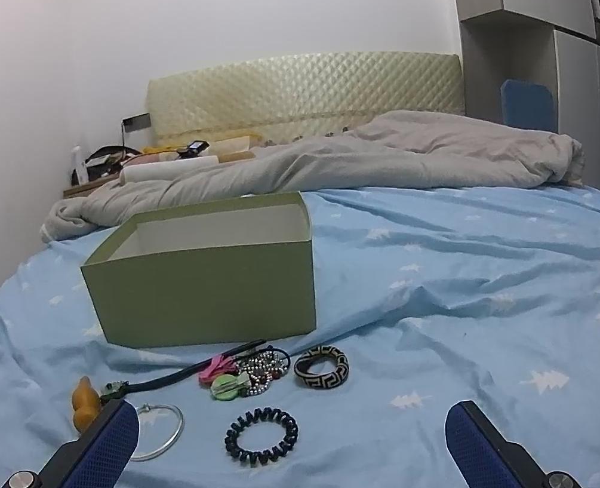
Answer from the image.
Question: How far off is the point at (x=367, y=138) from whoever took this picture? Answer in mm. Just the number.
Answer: 1461

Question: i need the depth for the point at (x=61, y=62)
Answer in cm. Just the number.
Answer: 154.9

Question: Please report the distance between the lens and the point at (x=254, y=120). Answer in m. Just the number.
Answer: 1.920

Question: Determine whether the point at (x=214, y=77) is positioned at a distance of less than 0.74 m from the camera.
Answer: no

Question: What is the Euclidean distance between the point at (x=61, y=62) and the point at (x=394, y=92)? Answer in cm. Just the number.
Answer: 186.4

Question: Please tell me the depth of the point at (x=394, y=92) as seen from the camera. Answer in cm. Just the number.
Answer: 189.1

